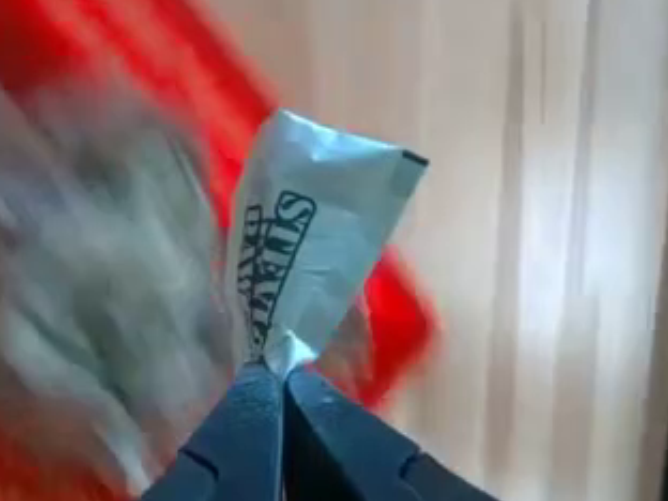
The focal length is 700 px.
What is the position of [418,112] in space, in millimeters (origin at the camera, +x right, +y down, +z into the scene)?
(29, -49, 259)

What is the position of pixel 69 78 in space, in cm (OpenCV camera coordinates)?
(-7.1, -4.6, 17.9)

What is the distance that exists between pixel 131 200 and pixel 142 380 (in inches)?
1.84

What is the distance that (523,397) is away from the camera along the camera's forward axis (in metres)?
0.321

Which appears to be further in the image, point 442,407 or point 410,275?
point 442,407

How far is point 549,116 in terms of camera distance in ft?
0.990

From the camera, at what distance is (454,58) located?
26.5 cm

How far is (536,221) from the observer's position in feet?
1.007

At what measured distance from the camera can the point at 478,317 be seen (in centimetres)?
29.6

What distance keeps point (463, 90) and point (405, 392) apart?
11.7cm

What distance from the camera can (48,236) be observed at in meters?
0.160

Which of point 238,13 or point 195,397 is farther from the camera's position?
point 238,13

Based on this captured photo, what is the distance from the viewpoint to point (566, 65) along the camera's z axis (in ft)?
0.994

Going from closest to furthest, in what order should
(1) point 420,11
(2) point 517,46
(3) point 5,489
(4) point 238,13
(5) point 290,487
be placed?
(5) point 290,487 → (3) point 5,489 → (4) point 238,13 → (1) point 420,11 → (2) point 517,46

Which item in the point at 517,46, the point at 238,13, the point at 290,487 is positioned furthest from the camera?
the point at 517,46

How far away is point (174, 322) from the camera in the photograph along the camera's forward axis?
0.175 m

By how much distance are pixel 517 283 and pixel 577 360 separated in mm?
61

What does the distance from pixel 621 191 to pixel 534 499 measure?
0.485 feet

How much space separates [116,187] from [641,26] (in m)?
0.260

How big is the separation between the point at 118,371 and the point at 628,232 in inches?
10.31

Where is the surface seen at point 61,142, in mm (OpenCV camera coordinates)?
(-68, -27, 164)

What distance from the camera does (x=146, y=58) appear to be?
0.631ft

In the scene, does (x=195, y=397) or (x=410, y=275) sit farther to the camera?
(x=410, y=275)
